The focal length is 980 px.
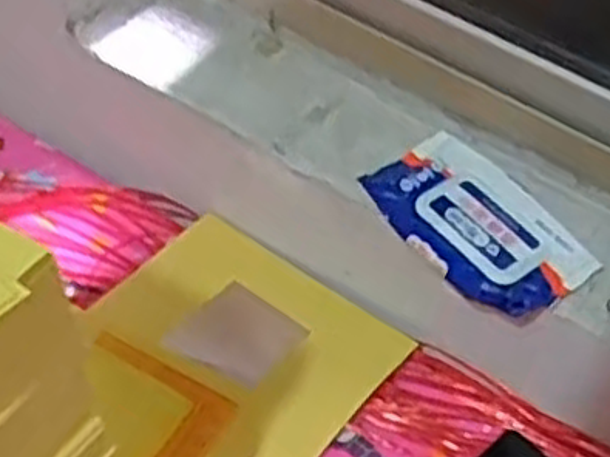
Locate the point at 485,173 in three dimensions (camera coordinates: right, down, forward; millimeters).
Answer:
(139, -42, 746)

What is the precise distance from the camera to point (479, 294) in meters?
0.68

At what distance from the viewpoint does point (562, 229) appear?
0.71 m

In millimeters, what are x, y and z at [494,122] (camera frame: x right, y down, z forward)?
(148, -82, 758)

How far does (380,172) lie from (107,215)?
0.29 meters

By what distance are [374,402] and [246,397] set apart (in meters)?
0.10

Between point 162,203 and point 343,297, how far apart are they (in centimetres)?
20.8

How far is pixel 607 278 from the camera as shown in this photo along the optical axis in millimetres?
684

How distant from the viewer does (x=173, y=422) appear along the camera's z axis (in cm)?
75.9

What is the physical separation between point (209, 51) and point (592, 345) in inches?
16.76

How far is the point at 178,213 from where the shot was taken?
93.6 cm

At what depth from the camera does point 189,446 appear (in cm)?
75.1

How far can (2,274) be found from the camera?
0.37m

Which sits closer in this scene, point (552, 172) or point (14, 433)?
point (14, 433)

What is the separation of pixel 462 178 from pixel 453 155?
0.03 meters

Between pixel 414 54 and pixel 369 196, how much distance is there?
0.409 feet

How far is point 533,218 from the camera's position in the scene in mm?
716

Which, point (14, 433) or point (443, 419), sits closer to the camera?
point (14, 433)

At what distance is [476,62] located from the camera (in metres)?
0.75

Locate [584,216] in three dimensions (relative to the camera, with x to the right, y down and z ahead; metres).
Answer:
(0.209, -0.010, 0.716)

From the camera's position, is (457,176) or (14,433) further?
(457,176)
